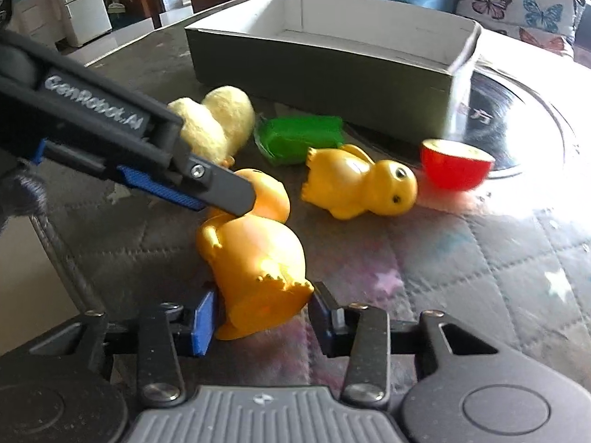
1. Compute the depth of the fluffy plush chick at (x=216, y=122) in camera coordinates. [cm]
About 24.0 centimeters.
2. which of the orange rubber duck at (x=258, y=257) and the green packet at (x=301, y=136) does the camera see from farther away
That's the green packet.
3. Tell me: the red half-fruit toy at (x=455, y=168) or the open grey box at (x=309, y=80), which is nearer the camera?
Should be the red half-fruit toy.
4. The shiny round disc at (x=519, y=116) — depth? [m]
Roughly 0.281 meters.
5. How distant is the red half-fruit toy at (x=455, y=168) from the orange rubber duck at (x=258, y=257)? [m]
The distance is about 0.155 meters.
